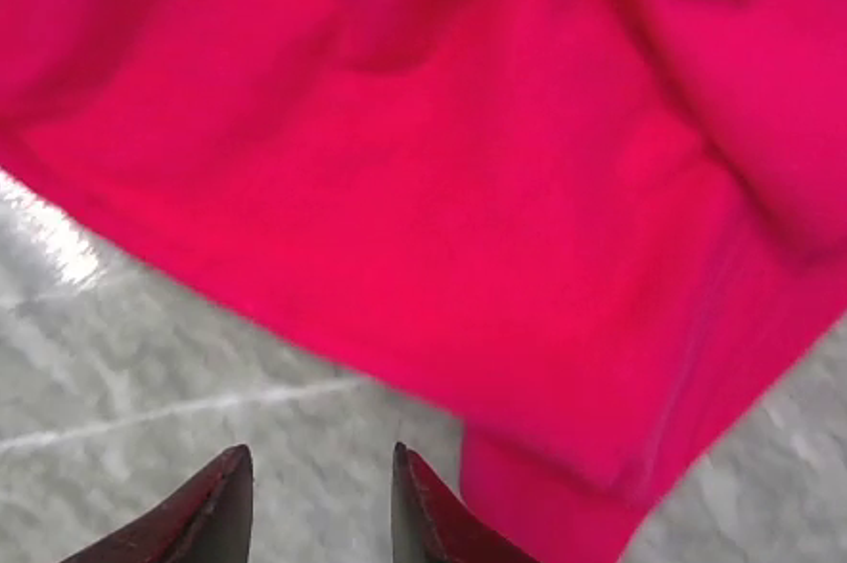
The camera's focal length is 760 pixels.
Q1. Estimate depth: the red cloth near (562, 175). Give it in cm.
A1. 20.1

Q2. Tell me whether the red cloth near (562, 175) is left or right of the end effector.
A2. right

